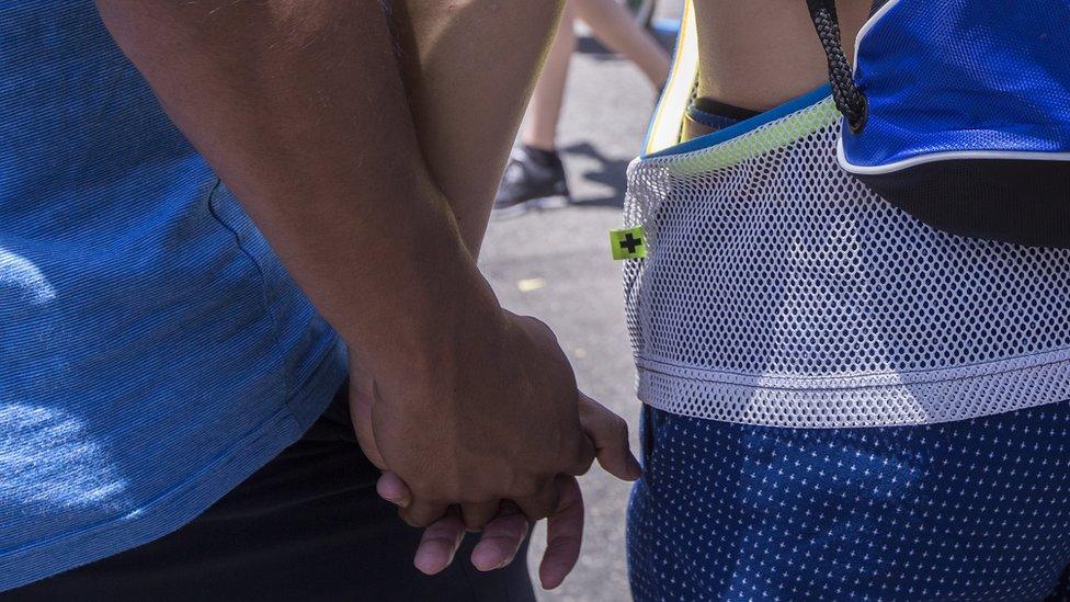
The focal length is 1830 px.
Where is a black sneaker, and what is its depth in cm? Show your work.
Location: (531, 183)
Edge pixels: (491, 213), (561, 163)
Apparent size = sqrt((561 - 491)**2 + (213 - 163)**2) = 86 px
Actual size ~ 17.0 cm
Depth = focal length * actual size / apparent size = 1830 * 17.0 / 86 = 361.7 cm
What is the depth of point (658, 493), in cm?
117.9
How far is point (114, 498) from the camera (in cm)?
111.9
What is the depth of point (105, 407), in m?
1.117
